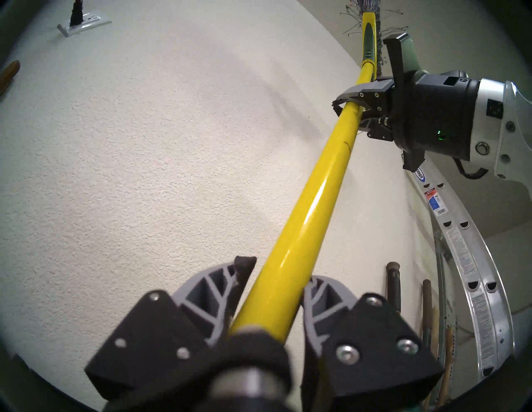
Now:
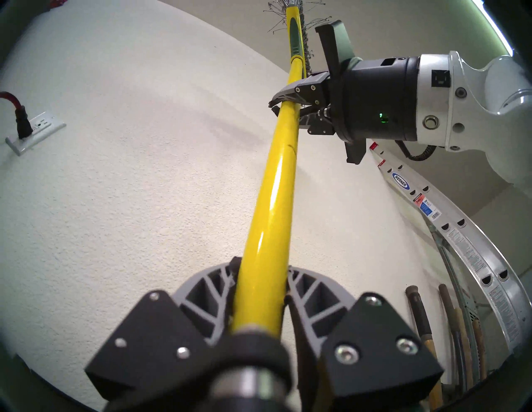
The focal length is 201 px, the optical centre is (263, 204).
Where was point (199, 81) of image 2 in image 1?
[241, 18]
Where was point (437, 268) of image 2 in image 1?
[427, 263]
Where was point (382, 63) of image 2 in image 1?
moved
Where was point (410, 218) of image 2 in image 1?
[416, 209]
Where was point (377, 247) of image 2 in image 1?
[371, 217]
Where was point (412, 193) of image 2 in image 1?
[426, 186]
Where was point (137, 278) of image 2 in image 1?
[135, 143]
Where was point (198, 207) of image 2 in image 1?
[205, 112]
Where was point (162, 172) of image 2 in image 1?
[182, 75]
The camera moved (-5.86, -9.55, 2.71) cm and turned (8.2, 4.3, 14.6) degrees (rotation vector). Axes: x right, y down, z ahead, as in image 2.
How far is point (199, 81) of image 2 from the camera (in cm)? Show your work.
In image 1: (241, 18)
Lens distortion: too large to triangulate
Depth by eye ≈ 70.0 cm
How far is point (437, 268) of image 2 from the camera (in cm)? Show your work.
In image 1: (427, 263)
Lens distortion: too large to triangulate
Depth by eye ≈ 89.3 cm
